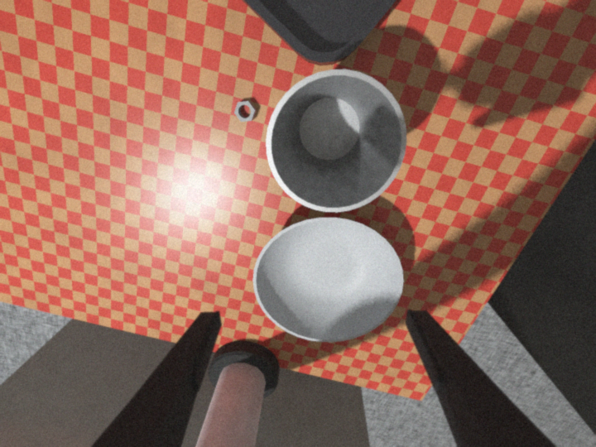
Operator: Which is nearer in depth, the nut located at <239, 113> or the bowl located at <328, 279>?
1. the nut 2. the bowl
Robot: 1.
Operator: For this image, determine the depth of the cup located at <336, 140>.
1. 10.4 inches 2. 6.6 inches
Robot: 1.
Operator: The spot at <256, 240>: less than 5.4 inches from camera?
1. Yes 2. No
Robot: 2.
